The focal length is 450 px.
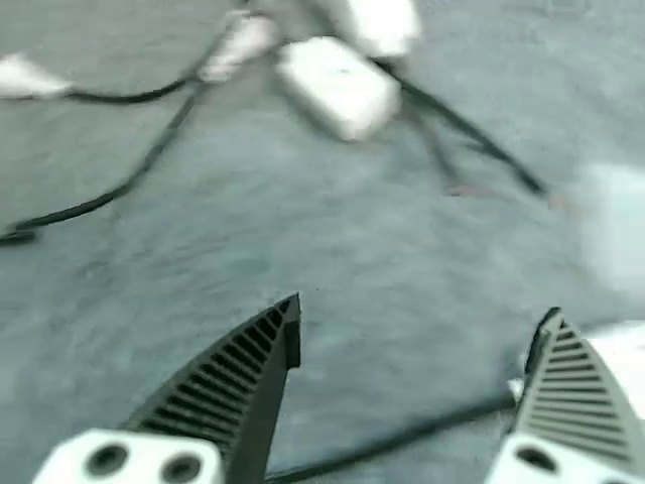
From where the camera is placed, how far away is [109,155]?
0.240 meters

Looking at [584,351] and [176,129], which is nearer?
[584,351]

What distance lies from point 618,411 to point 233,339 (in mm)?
80

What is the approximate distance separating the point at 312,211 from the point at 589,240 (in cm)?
11.9

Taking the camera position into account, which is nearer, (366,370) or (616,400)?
(616,400)

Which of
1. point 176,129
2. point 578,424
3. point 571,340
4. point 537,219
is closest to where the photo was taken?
point 578,424

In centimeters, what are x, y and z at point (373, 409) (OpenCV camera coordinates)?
(2.1, 6.7, 18.3)

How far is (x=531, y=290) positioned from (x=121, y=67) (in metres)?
0.244

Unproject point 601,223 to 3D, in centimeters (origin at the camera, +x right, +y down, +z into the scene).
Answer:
(11.7, -0.8, 19.2)

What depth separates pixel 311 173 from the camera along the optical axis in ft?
0.720

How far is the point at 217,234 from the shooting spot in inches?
8.54

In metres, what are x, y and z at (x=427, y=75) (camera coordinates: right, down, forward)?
(0.053, -0.083, 0.228)

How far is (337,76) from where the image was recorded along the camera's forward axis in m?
0.213

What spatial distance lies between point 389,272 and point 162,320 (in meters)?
0.105

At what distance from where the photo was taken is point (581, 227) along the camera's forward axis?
19.3 cm

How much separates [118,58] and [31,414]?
7.54 inches

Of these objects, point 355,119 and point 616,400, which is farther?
point 355,119

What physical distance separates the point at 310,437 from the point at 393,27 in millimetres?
187

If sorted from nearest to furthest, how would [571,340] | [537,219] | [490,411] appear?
1. [571,340]
2. [490,411]
3. [537,219]

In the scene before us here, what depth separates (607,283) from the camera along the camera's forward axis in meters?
0.185

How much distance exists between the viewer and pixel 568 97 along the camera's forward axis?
0.213 metres

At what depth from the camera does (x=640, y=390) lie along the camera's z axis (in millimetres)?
155

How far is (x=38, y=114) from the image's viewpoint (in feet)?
0.842
